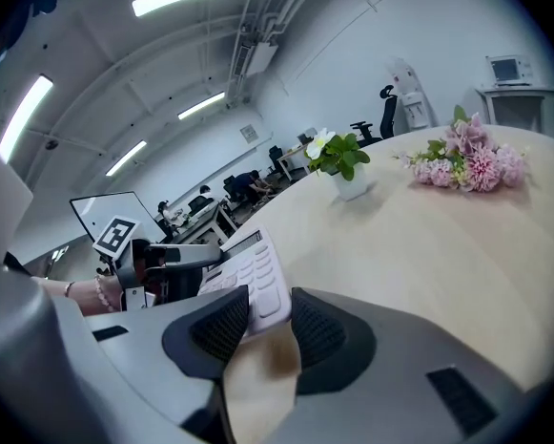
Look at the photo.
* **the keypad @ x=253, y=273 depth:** 5.6 in.
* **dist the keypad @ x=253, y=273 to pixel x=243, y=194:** 153.3 in.
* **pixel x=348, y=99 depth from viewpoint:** 77.9 in.
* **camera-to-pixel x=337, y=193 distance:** 13.5 in.
